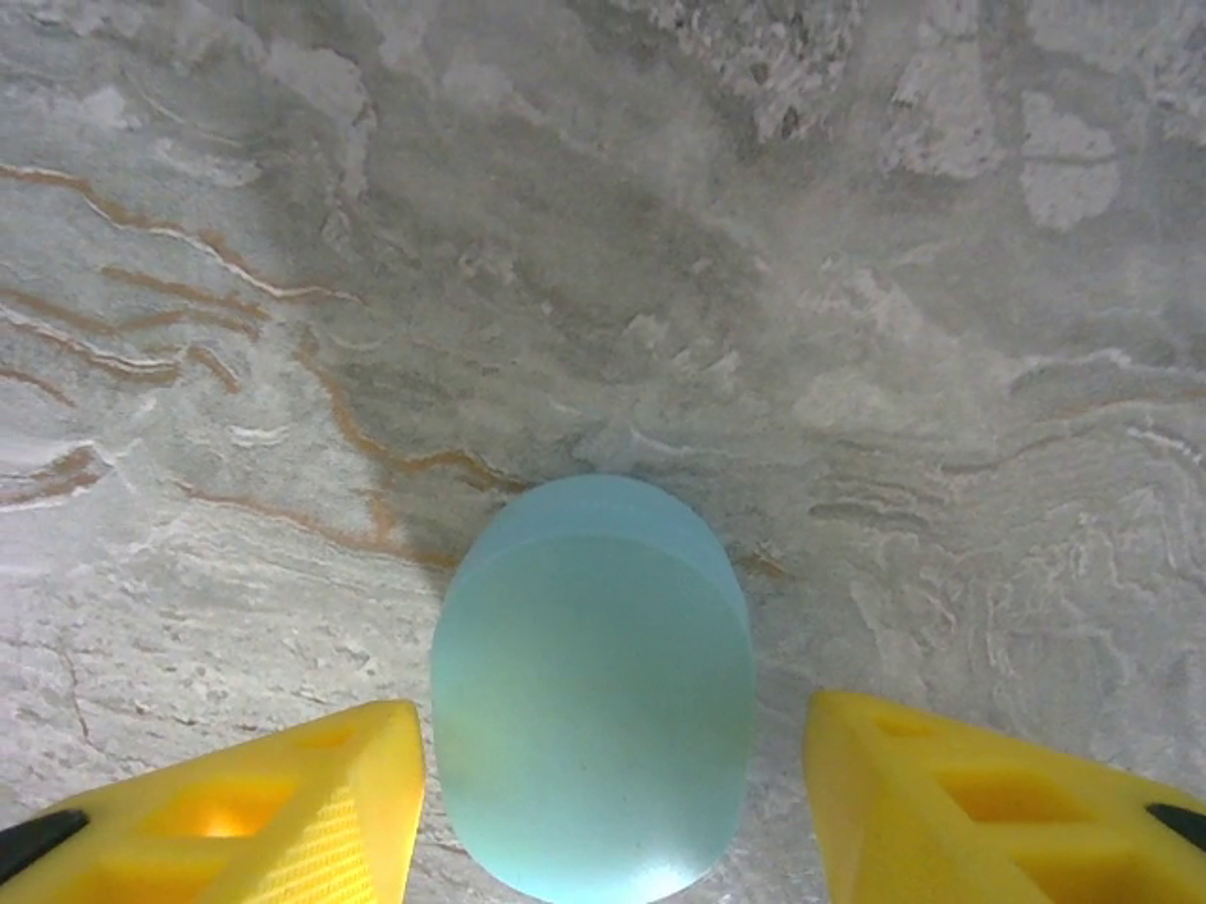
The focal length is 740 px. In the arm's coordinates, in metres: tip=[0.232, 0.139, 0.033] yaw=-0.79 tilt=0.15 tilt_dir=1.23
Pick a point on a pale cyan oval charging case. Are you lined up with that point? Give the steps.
Pale cyan oval charging case: pixel (592, 688)
Where the gripper would land: (613, 731)
Gap right in the image ≈ -0.001 m
Gap up in the image ≈ 0.014 m
Image right, in the arm's axes = (cos(yaw), sin(yaw)) = (cos(-0.79), sin(-0.79)) = (0.704, -0.710)
Image up, in the arm's axes = (-sin(yaw), cos(yaw)) = (0.710, 0.704)
Move = gap right × image right + gap up × image up = -0.001 × (0.704, -0.710) + 0.014 × (0.710, 0.704) = (0.009, 0.011) m
Goal = tip + move = (0.232, 0.139) + (0.009, 0.011) = (0.241, 0.150) m
Length of the move = √(0.009² + 0.011²) = 0.014 m
Lined up (within 0.02 m)? 0.014 < 0.02, so yes
